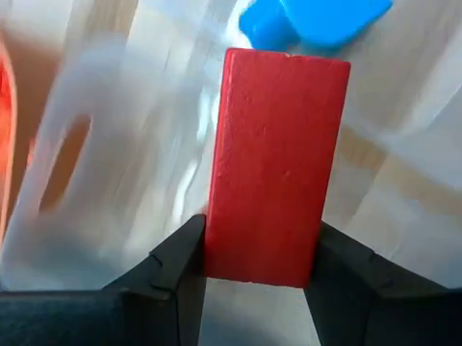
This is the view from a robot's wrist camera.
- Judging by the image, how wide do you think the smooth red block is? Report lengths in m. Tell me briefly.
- 0.029m or so.
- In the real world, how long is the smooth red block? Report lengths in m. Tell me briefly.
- It's about 0.060m long.
